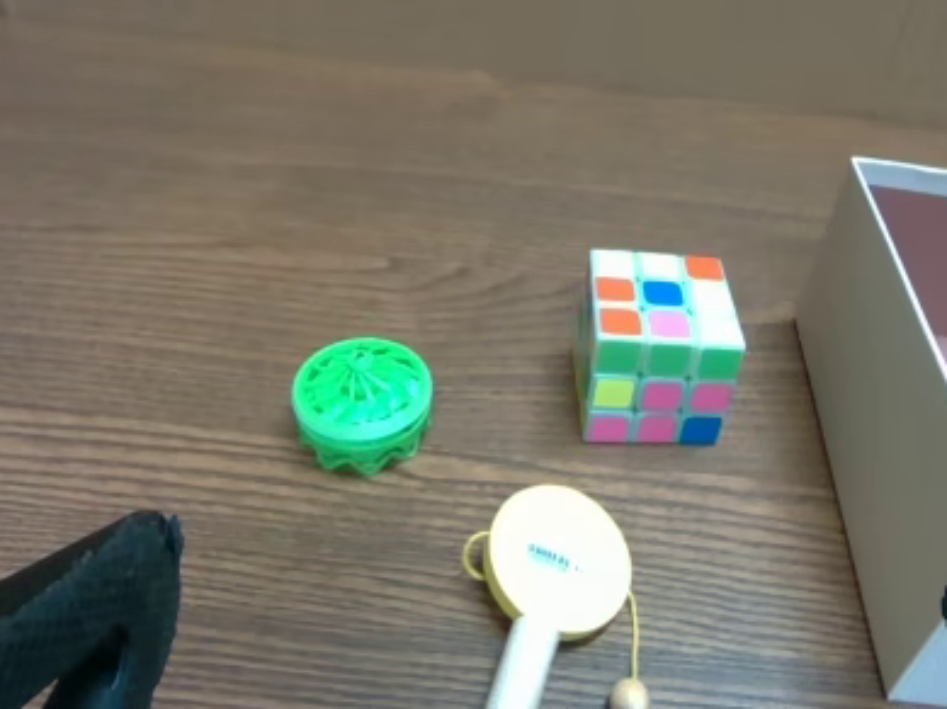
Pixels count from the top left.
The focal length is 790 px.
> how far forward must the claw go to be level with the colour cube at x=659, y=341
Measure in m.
0.178 meters
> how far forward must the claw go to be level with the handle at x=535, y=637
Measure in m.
0.093 meters
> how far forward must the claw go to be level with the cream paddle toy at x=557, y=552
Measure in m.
0.121 meters
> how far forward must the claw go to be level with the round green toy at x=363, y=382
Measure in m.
0.180 meters
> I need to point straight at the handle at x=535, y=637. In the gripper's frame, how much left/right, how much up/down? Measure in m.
left: 0.010 meters / down: 0.129 meters
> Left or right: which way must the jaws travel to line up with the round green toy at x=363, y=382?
left
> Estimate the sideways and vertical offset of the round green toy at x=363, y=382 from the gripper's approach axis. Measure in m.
left: 0.078 meters / down: 0.096 meters
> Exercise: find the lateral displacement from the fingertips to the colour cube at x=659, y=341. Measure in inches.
right: 1.3 inches
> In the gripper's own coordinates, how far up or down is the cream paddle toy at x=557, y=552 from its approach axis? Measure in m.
down: 0.123 meters
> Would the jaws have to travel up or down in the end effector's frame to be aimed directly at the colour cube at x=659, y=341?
down
